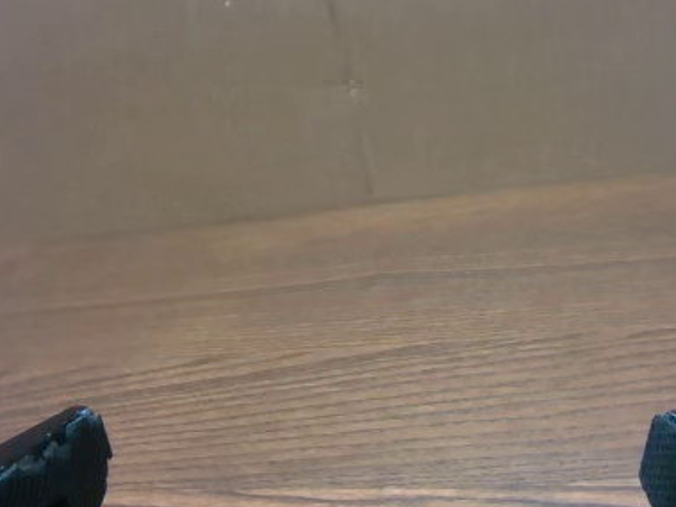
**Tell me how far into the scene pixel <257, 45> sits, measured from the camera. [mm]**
~575 millimetres

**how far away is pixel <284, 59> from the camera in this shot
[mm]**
~578 millimetres

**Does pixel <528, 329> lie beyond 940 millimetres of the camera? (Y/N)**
N

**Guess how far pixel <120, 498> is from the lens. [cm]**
~34.8 centimetres

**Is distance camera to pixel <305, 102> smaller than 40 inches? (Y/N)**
Y

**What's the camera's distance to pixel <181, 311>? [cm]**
~52.6 centimetres

